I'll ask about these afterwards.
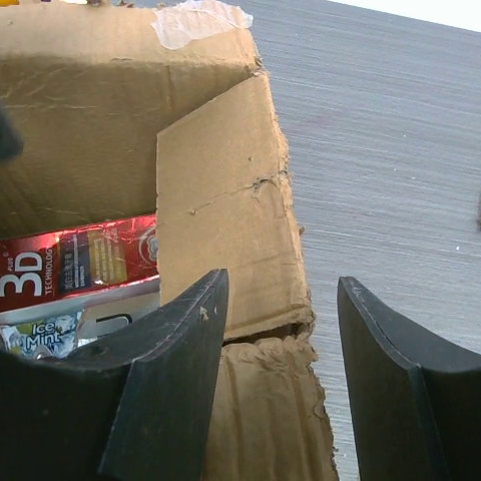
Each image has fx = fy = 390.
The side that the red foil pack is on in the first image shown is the left.
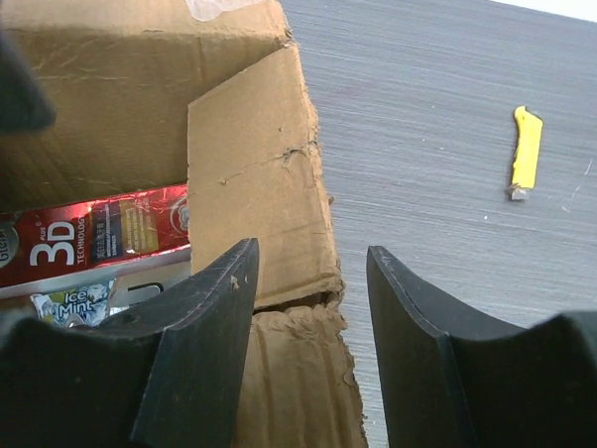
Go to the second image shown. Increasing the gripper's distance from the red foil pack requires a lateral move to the right.
